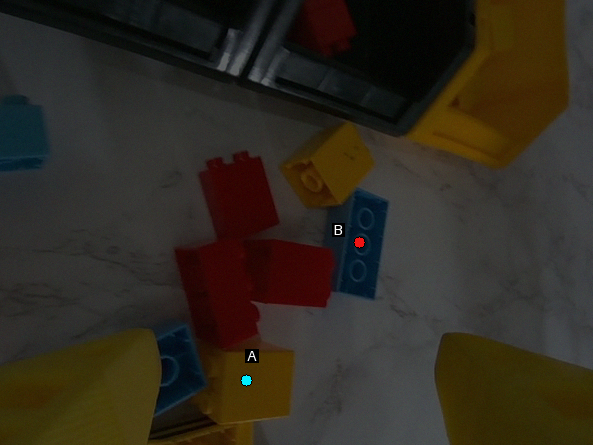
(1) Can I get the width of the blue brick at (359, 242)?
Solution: approximately 3.7 cm
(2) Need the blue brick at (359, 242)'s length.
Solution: approximately 6.4 cm
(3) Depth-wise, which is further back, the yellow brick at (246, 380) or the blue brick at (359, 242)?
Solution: the blue brick
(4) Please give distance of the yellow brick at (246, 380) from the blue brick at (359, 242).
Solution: approximately 10.9 cm
